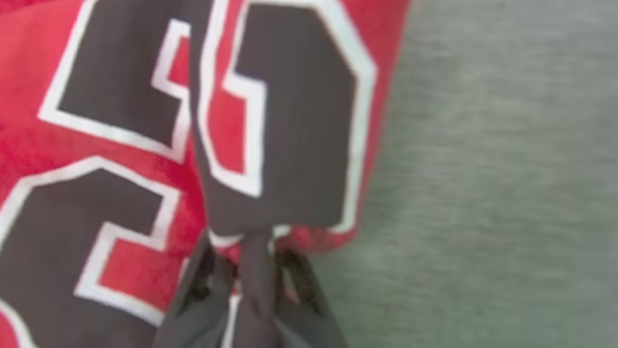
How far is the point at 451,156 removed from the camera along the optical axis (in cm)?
11.6

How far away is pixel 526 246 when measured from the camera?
0.11 meters

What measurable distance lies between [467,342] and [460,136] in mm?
43

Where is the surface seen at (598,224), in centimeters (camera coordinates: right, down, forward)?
(5.8, 1.0, 11.1)

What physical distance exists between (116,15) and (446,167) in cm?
7.5

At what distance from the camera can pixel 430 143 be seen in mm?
117

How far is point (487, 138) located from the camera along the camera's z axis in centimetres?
11.6

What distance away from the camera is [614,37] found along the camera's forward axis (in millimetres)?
116

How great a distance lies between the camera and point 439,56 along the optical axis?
0.12m

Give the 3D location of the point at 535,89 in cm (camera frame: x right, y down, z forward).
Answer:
(4.7, -1.8, 11.6)

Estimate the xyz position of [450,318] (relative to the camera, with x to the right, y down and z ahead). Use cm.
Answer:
(3.0, 3.1, 11.2)

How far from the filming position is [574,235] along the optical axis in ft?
0.36

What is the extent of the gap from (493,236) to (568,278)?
1.7 centimetres

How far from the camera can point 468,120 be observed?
117mm

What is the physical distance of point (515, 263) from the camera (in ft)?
0.37
